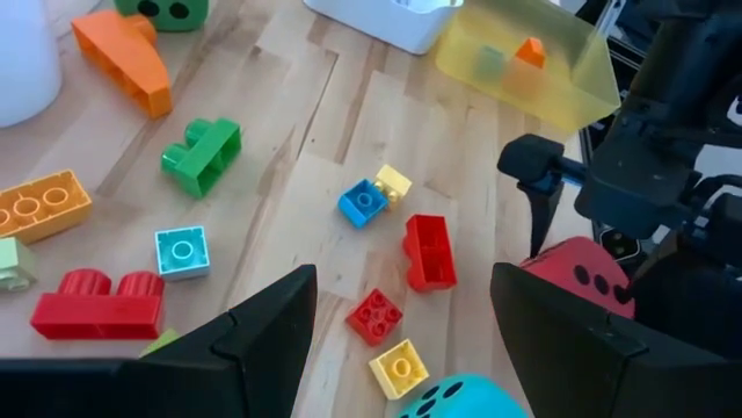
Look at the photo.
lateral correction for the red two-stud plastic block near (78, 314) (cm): left by 18.5
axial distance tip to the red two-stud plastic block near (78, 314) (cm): 8.8
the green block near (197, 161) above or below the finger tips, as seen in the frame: above
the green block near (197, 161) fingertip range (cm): 24.0
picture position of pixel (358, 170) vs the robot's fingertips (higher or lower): higher
